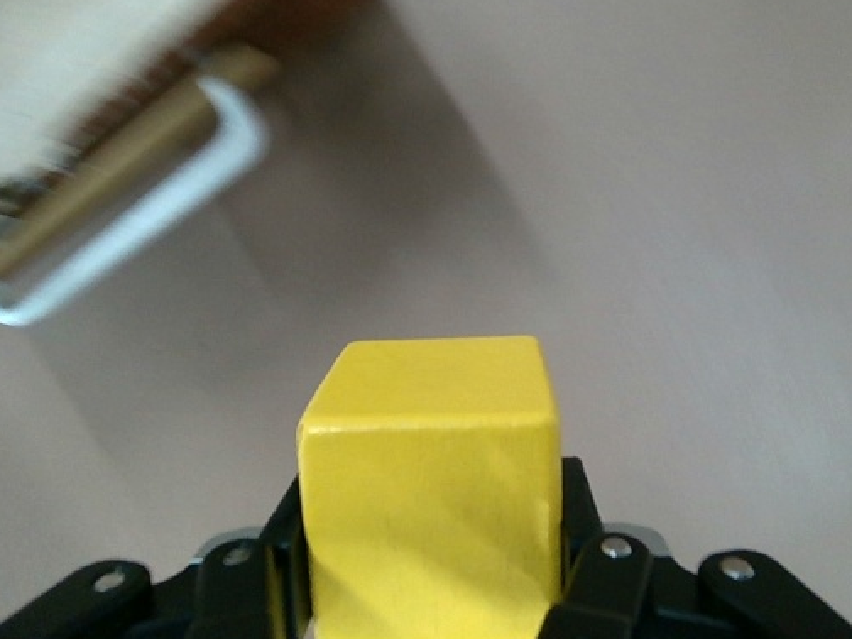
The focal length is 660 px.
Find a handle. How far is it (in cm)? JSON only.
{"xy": [235, 147], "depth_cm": 29.3}
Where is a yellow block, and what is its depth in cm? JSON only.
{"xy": [431, 438], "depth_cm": 12.1}
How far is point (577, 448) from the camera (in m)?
0.426
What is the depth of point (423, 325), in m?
0.434
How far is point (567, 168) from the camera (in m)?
0.414
